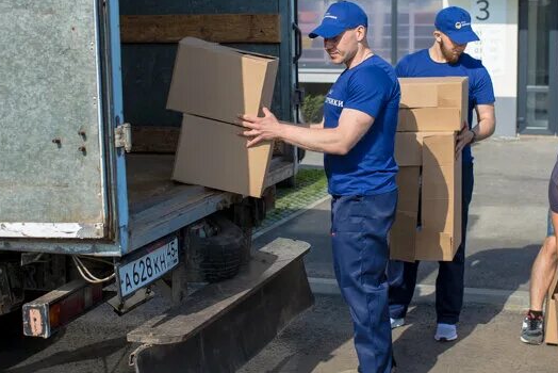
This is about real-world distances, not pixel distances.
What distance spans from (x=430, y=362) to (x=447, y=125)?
4.36ft

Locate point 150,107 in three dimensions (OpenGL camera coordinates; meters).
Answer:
(-0.80, 0.50, -6.08)

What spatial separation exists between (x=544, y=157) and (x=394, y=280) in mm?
8384

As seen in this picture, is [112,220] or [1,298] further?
[1,298]

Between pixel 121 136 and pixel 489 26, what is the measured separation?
1269cm

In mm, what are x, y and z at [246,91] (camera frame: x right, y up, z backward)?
(-153, 453, -4585)

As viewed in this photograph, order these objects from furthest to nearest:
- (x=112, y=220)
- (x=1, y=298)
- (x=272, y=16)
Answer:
(x=272, y=16) > (x=1, y=298) > (x=112, y=220)

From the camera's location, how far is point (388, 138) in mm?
4471

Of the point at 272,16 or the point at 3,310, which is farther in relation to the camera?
the point at 272,16

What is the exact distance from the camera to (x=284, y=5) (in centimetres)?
551

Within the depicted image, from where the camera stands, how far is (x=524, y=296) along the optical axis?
21.3 feet

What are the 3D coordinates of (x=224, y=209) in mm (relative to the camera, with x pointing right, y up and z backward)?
(-277, -115, -4935)

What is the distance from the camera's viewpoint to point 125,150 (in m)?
3.86

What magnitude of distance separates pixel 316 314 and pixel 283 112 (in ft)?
4.80

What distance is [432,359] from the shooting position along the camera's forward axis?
540 centimetres

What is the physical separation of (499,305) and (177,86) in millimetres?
2831

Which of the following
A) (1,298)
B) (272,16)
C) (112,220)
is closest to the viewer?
(112,220)

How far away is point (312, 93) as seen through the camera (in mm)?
17283

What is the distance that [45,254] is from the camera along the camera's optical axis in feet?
14.1

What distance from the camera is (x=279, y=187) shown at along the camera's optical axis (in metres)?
5.71

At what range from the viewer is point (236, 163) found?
187 inches

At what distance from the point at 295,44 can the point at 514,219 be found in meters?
4.25

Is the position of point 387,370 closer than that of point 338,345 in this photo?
Yes
